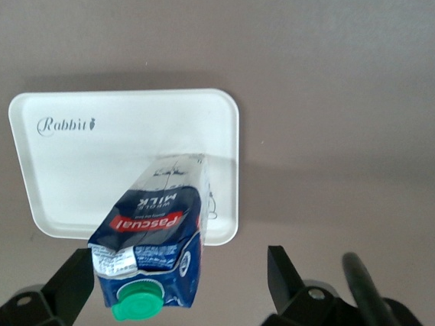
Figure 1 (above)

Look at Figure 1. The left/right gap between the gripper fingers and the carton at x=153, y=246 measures 0.8 in to the left.
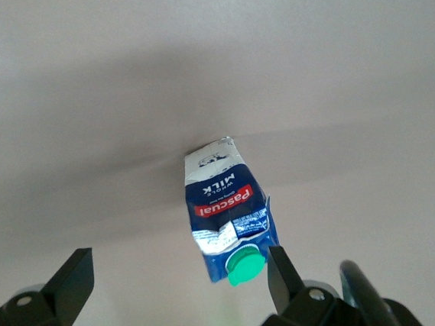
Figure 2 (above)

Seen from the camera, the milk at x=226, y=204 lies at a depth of 10.6 in.
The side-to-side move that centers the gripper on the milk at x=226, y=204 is 1.4 in to the right.
